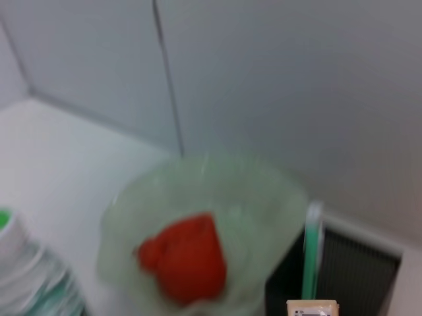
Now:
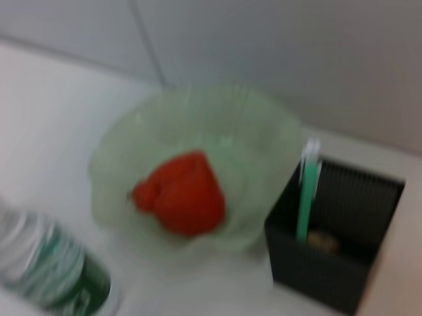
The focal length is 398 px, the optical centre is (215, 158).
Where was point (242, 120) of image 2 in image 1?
[250, 193]
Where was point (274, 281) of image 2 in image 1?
out of view
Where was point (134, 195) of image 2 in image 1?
[140, 252]
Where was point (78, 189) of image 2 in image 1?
[85, 246]
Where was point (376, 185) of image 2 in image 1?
[375, 257]
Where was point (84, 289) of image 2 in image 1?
out of view
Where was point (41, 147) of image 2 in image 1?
[55, 204]
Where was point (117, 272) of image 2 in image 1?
out of view
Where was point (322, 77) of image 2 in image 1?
[326, 158]
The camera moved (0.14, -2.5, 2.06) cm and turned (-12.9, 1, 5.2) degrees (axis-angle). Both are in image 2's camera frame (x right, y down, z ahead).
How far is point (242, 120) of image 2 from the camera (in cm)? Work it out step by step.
In image 1: (250, 193)
Lens distortion: small
Corrected for the turn = (250, 193) rotated by (12.9, -1, -5.2) degrees = (242, 100)
Parallax in y = 100 − 120 = -20 px
Pixels from centre = 100 − 158 = -58 px
Depth = (focal length × move down − pixels from centre × move ahead) ÷ parallax = (398 × (-2.5) − (-58) × 2.06) ÷ (-20) = (-995 − (-119.48)) ÷ (-20) = -875.52 ÷ (-20) = 43.8 cm
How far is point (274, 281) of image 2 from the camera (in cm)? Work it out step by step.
In image 1: out of view, so can't triangulate
Depth ≈ 34.9 cm
